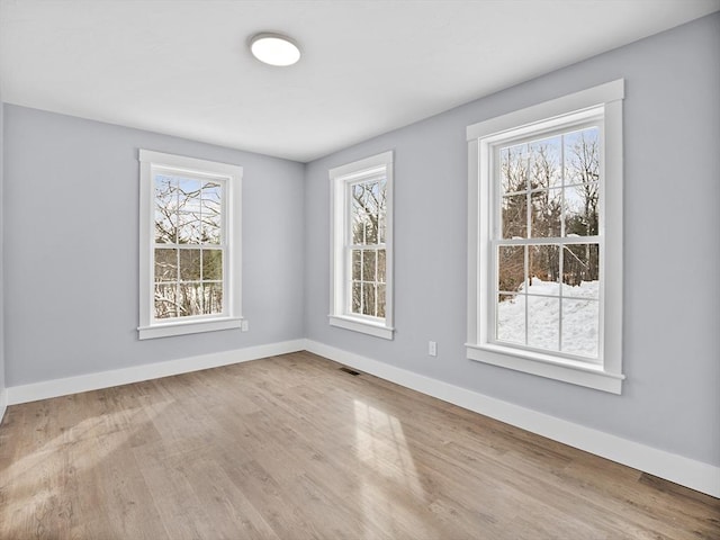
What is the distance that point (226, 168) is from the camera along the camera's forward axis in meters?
4.46

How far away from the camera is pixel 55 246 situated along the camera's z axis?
3441 millimetres

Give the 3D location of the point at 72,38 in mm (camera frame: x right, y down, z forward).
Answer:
(-1725, -1387, 2301)

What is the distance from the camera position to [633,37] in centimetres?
226

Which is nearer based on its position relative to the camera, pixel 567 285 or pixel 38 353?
pixel 567 285

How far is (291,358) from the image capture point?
15.8 ft

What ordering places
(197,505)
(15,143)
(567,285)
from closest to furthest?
(197,505) < (567,285) < (15,143)

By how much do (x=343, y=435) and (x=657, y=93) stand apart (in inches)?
114

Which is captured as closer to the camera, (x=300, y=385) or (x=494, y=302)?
(x=494, y=302)

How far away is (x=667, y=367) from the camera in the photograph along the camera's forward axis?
219 cm

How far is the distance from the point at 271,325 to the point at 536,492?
3.58m

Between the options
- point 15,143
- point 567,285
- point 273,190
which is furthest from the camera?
point 273,190

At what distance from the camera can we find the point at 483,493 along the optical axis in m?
2.05

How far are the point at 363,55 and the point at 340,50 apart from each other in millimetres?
162

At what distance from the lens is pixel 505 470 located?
227 cm

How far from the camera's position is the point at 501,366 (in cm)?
297

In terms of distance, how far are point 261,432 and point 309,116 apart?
2.70 meters

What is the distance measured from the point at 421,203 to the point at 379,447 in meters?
2.15

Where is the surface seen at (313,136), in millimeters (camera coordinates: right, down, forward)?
(-498, -1422, 4090)

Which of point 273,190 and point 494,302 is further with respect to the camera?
point 273,190

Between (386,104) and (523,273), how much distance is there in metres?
1.80

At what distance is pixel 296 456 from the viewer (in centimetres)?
245

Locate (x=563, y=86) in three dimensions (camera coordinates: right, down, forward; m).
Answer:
(1.39, -1.26, 2.62)
